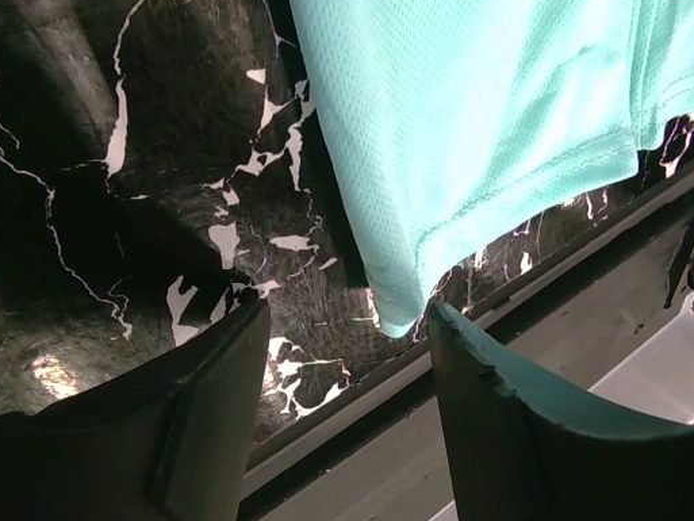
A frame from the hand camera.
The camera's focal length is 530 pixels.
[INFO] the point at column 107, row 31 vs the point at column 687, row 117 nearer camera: The point at column 107, row 31
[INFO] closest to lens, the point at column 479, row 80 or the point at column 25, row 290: The point at column 25, row 290
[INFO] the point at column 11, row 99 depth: 9.1 centimetres
